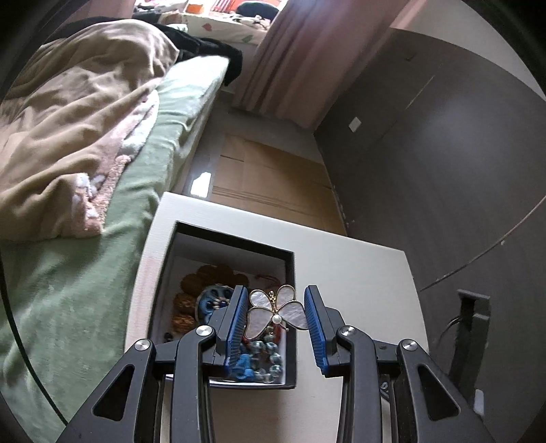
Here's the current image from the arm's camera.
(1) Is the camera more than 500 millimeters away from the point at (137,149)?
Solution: No.
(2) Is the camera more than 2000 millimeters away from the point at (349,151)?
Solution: No.
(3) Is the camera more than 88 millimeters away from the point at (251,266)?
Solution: Yes.
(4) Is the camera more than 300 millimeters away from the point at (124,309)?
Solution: No.
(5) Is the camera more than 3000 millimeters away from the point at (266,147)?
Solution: No.
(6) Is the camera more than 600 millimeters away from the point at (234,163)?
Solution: Yes.
